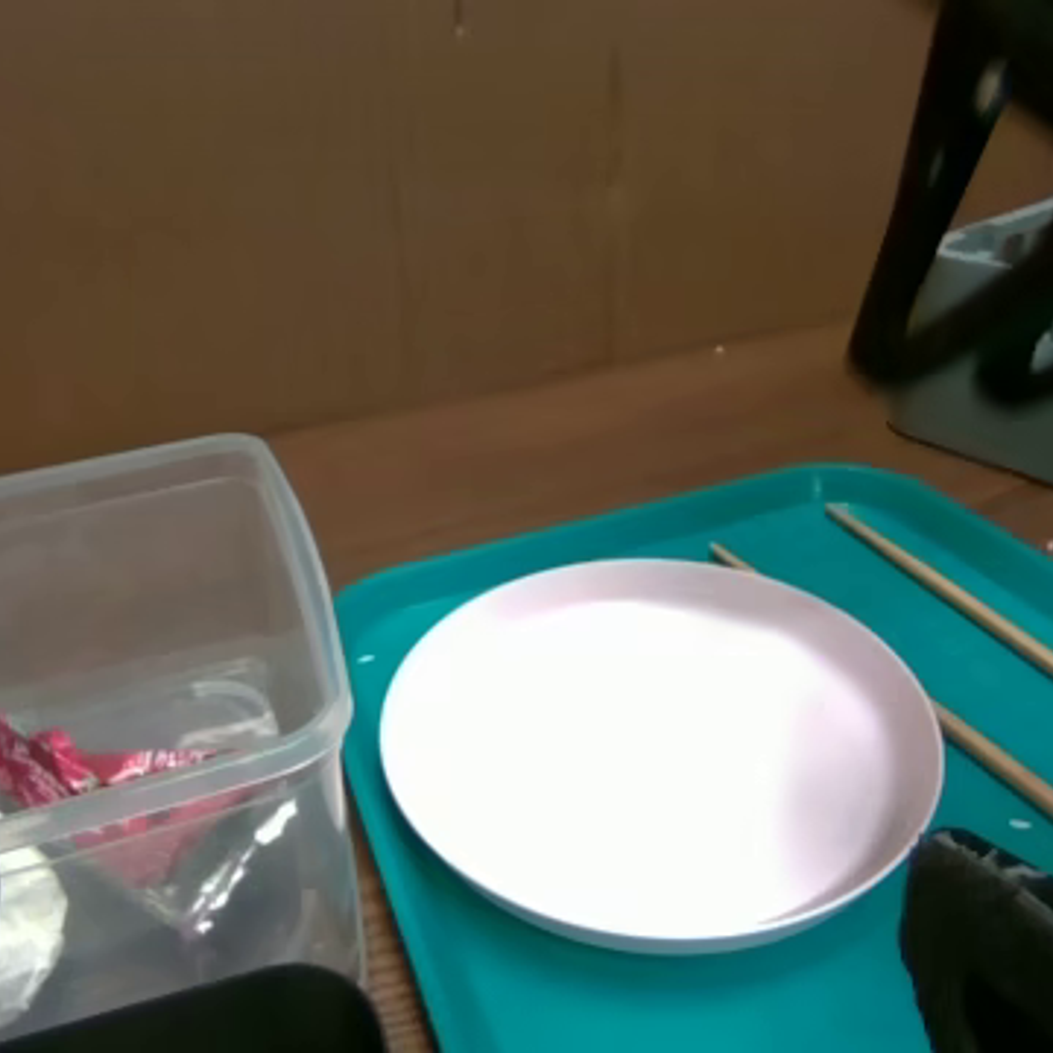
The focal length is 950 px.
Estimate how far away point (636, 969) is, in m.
0.27
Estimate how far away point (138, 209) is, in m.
0.53
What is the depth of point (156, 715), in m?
0.38
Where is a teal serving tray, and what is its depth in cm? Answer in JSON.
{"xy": [539, 993], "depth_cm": 26.6}
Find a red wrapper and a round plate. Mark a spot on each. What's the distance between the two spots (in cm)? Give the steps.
Red wrapper: at (45, 770), depth ~ 34.3 cm
Round plate: at (662, 744), depth ~ 33.9 cm
Gap across the image ~ 22.3 cm
Depth gap = 34.3 - 33.9 = 0.4 cm
Total distance = sqrt(gap across the image**2 + depth gap**2) = sqrt(22.3**2 + 0.4**2) = 22.3 cm
